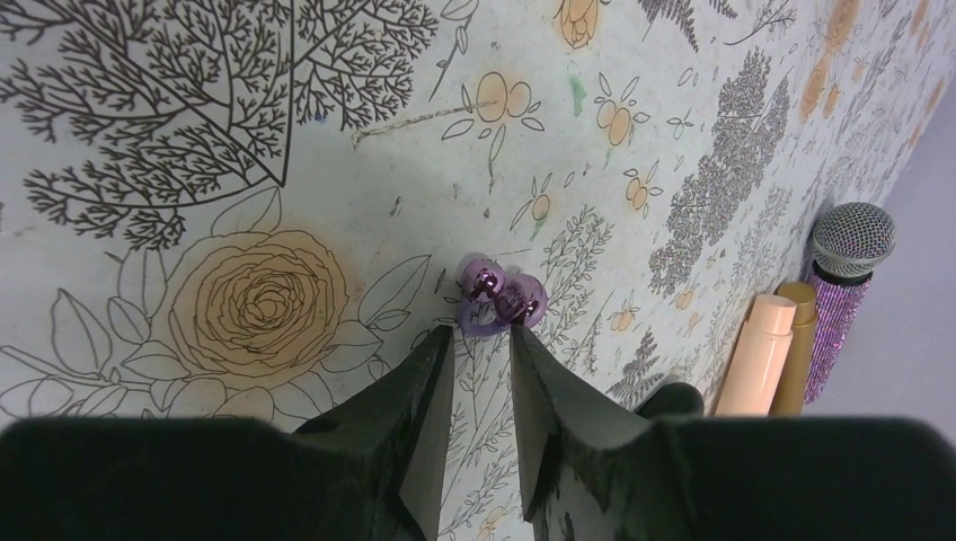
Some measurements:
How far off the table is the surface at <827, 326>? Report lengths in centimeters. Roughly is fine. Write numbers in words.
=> Three centimetres.
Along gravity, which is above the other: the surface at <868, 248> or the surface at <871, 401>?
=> The surface at <871, 401>.
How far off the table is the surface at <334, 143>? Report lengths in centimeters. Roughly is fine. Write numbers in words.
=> Zero centimetres.
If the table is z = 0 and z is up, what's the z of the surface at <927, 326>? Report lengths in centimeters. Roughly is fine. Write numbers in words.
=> Eight centimetres.
